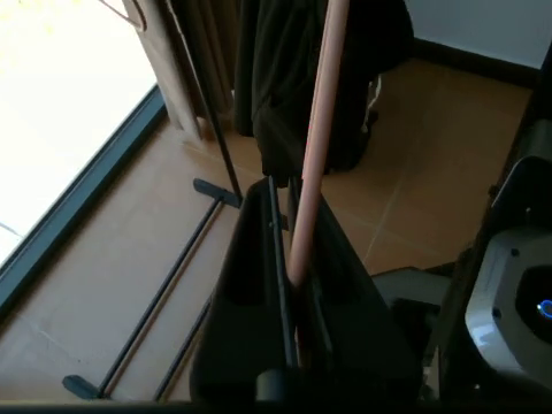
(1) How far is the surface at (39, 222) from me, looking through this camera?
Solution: 1.28 metres
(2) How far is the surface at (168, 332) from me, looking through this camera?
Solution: 1.16 metres
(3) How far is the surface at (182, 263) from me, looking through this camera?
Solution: 1.27 metres
